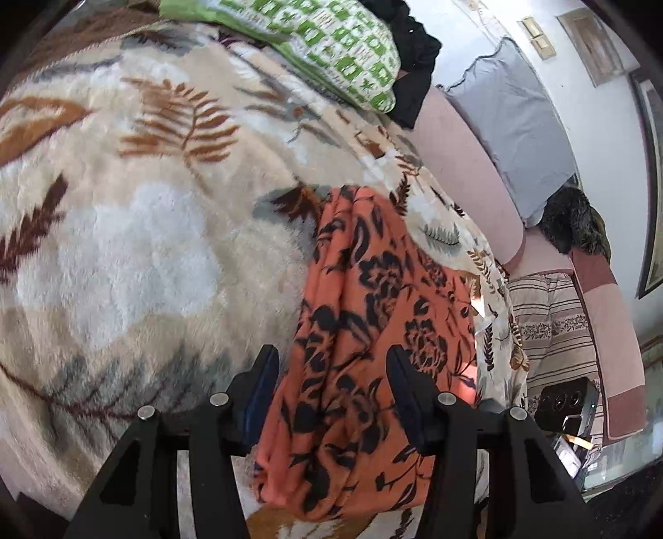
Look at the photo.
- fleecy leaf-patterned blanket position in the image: (137, 232)
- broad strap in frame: no
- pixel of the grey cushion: (514, 125)
